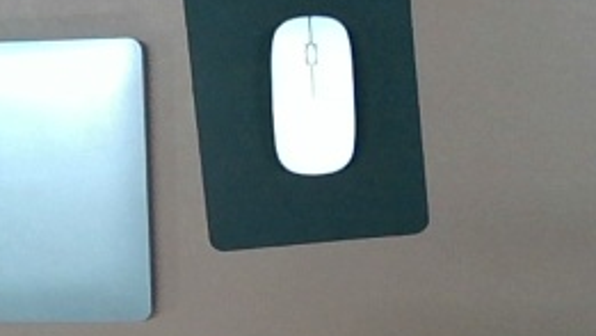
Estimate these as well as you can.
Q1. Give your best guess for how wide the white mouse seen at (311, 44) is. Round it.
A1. 6 cm.

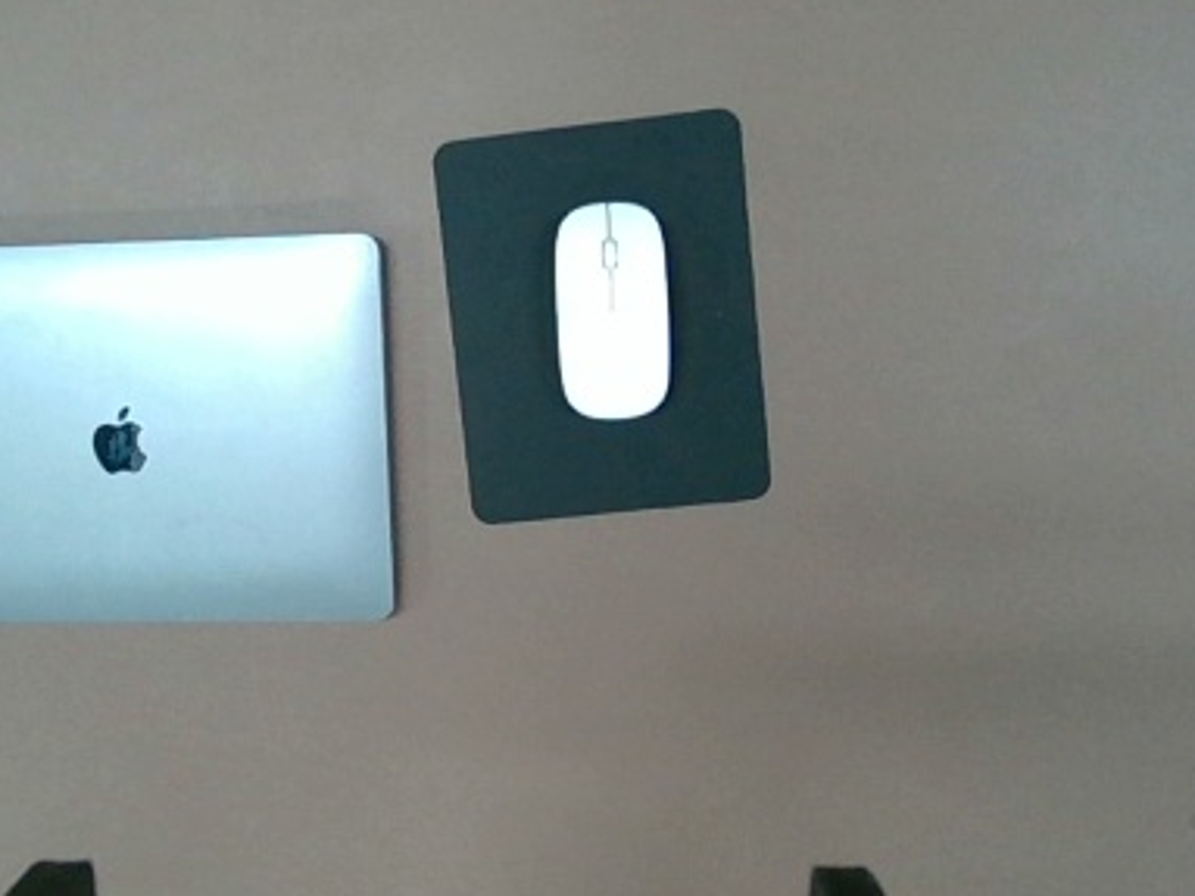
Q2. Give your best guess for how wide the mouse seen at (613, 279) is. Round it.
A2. 6 cm.

